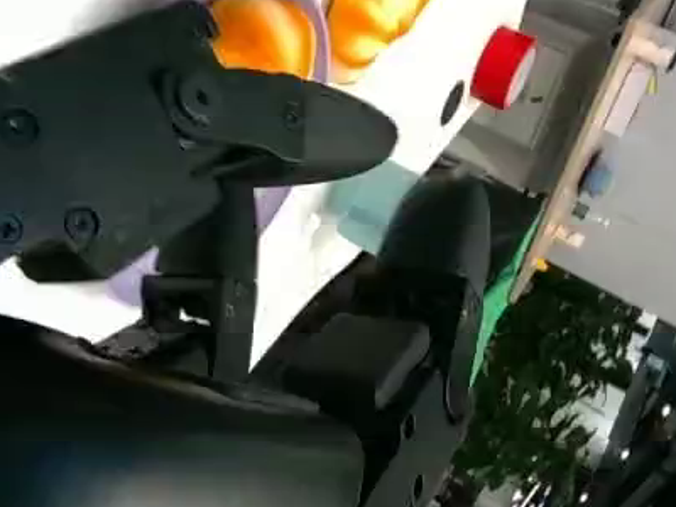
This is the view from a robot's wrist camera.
Compare the spot at pixel (546, 19) with the spot at pixel (332, 200): which one is closer to the camera?
the spot at pixel (332, 200)
What's the z-distance of the spot at pixel (479, 70) from the camera, in mm?
roughly 805 millimeters
I need to know which of the spot at pixel (261, 21) and the spot at pixel (320, 232) is farther from the camera.
the spot at pixel (320, 232)
What distance is the spot at pixel (267, 249) from the camera at, in mm?
roughly 547 millimeters
what is distance of the spot at pixel (573, 244) to the camera
Give it in mm.
roughly 2392 millimeters
